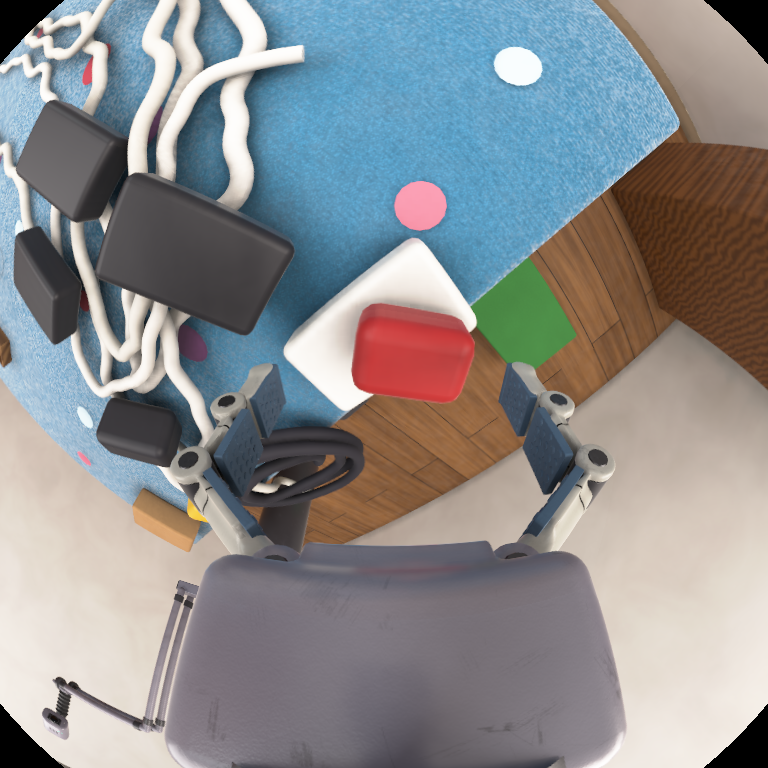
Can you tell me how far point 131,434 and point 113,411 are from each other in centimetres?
4.1

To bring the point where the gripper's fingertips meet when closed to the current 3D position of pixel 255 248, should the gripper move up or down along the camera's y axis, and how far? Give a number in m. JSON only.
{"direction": "up", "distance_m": 0.083}

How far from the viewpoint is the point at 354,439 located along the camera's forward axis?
32.0cm

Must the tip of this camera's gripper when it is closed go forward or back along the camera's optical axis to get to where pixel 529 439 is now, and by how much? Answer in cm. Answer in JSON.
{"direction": "back", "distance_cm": 3.1}

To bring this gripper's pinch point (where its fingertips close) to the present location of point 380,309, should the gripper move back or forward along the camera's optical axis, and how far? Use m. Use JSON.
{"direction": "forward", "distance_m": 0.029}

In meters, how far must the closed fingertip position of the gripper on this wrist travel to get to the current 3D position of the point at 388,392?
0.037

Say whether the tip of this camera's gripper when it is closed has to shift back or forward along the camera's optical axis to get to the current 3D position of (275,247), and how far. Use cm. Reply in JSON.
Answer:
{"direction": "forward", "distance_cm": 2.6}

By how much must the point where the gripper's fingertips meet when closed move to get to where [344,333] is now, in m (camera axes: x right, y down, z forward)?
(-0.031, -0.033, 0.063)

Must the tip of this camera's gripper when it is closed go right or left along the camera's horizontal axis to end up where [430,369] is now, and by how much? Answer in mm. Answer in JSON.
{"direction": "right", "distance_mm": 22}

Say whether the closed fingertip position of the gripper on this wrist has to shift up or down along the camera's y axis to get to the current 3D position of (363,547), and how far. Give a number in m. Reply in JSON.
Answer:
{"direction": "down", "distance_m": 0.033}

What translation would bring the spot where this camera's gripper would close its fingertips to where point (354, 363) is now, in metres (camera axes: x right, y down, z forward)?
(-0.021, -0.011, 0.031)

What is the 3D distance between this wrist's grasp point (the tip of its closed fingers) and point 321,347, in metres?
0.088

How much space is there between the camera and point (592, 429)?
111.9 cm

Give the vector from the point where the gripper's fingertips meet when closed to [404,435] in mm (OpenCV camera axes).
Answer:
(89, 235, 1212)

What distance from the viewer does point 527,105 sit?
0.445ft

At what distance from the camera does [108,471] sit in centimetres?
39.5

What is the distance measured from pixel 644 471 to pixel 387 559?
1.286 metres

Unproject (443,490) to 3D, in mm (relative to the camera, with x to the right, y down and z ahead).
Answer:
(332, 594, 1587)

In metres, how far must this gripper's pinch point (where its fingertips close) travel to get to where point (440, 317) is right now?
0.060

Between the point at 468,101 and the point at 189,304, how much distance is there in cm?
23.9
